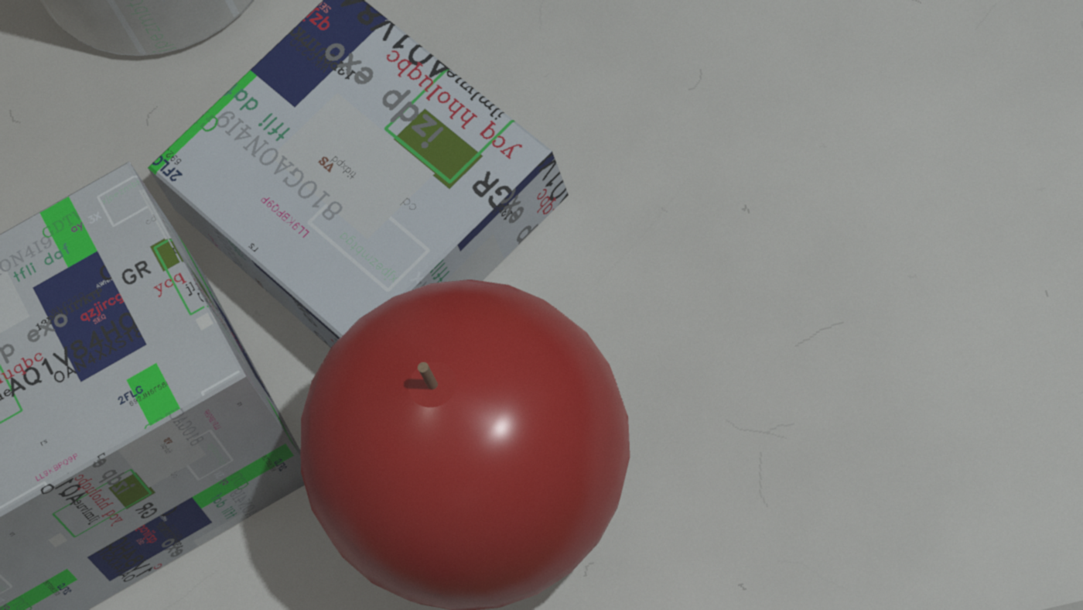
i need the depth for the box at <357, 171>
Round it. Estimated at 74 centimeters.
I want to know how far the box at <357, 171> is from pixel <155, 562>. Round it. Approximately 11 centimeters.
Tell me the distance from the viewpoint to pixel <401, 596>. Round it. Somewhere near 68 centimeters.
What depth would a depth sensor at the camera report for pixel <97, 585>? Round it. Close to 72 centimeters.
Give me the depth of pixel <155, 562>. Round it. That's 73 centimeters.
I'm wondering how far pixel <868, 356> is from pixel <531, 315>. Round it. Straight line: 10 centimeters.
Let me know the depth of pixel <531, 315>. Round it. Maybe 67 centimeters.
